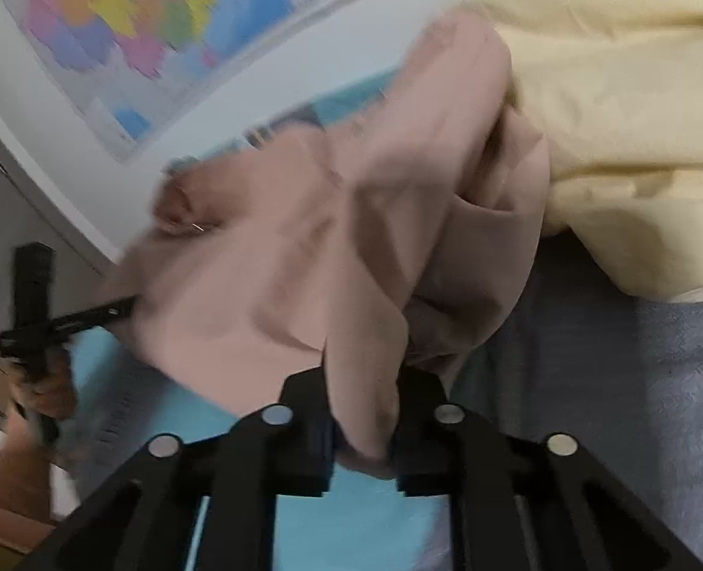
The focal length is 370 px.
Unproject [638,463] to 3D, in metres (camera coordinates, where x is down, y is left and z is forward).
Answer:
(0.067, -0.102, 0.093)

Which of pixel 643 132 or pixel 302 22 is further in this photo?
pixel 302 22

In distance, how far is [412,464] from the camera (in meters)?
0.070

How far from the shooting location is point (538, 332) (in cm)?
15.2

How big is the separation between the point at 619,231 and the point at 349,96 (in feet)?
1.141

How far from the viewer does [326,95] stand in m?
0.406

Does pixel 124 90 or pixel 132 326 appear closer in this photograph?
pixel 132 326

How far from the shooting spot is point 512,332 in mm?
161

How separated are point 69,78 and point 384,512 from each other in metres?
0.922

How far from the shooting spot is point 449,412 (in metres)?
0.080

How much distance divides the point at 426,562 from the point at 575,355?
105 mm

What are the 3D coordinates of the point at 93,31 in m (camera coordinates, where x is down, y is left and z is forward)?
(-0.430, 0.456, 0.417)

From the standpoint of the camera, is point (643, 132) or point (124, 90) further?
point (124, 90)

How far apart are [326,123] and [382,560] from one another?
1.404ft

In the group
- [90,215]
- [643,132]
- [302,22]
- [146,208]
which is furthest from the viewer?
[90,215]

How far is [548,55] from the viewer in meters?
0.155

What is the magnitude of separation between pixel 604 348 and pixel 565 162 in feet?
0.261

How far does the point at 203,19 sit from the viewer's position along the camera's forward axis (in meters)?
0.358

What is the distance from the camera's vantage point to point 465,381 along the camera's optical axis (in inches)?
6.32

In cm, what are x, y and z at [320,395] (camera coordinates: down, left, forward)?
(2.7, 0.8, 8.8)

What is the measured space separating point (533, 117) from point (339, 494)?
7.75 inches

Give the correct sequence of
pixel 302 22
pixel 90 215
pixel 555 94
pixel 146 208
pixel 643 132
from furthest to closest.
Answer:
pixel 90 215, pixel 146 208, pixel 302 22, pixel 555 94, pixel 643 132

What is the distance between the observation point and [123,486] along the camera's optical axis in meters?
0.054
